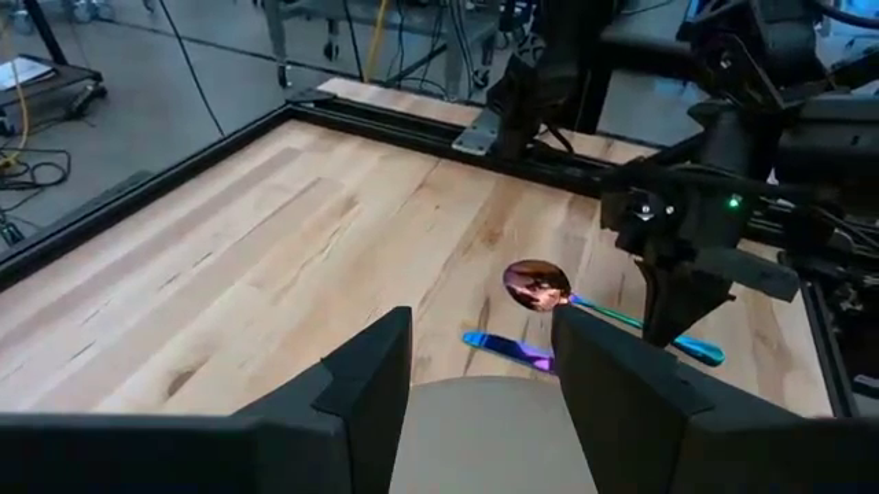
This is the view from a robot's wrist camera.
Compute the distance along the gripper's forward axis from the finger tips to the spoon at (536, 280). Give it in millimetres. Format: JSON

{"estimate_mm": 335}

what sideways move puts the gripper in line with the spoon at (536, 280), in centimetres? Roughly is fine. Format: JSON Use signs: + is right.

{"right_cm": 9}

